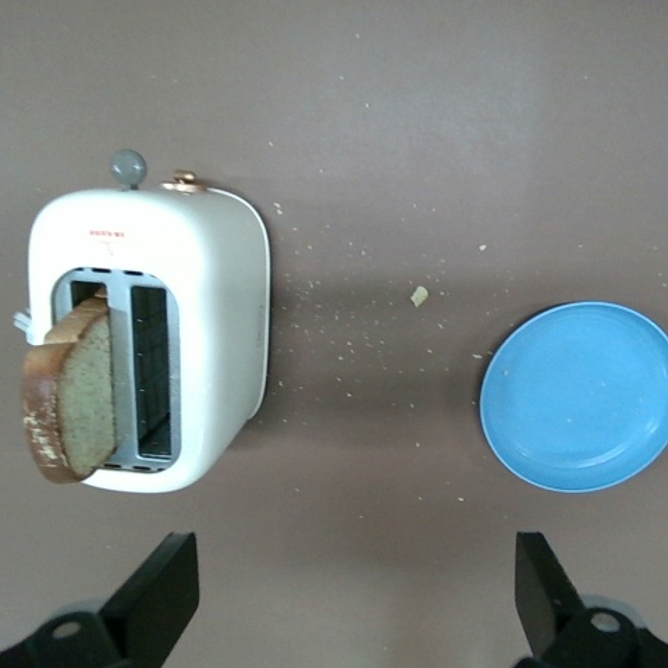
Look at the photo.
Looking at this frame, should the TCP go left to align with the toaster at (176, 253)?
Yes.
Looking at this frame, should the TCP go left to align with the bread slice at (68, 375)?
Yes.
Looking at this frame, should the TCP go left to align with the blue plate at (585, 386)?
No.
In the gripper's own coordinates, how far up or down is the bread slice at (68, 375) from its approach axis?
Up by 27 mm.
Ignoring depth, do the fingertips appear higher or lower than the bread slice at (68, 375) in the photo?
Lower.
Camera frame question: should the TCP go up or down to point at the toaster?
Up.
